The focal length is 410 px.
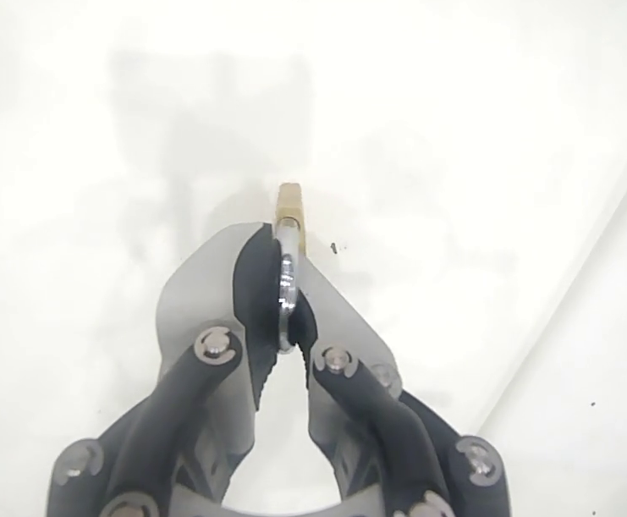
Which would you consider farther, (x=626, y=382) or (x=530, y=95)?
(x=626, y=382)

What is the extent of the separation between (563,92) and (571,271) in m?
0.081

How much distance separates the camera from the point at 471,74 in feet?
0.506

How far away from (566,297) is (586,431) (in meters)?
0.098

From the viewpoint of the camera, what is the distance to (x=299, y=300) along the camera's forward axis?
112mm

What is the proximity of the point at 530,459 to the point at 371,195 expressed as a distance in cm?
19.1

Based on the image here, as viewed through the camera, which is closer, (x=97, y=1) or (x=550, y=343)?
(x=97, y=1)

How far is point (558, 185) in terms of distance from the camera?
0.176 metres

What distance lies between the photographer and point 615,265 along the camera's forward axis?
0.639 feet

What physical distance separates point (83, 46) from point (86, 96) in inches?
0.64

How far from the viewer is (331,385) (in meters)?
0.086

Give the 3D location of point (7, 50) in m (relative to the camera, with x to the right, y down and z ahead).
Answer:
(-0.104, -0.071, 0.127)

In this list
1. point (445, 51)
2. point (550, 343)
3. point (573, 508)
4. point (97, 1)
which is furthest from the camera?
point (573, 508)

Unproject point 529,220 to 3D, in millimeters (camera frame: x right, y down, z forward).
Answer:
(94, -17, 180)

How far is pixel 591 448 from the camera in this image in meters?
0.243

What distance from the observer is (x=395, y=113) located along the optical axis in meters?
0.155

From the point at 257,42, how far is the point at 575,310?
189 mm

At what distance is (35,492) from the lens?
0.189m

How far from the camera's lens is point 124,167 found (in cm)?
14.8

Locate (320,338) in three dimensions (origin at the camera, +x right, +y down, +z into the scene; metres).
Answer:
(0.002, 0.020, 0.100)

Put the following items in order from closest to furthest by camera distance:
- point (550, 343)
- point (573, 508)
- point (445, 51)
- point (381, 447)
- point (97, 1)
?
point (381, 447) → point (97, 1) → point (445, 51) → point (550, 343) → point (573, 508)

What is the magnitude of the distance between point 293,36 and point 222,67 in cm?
2.7

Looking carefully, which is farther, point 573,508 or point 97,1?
point 573,508
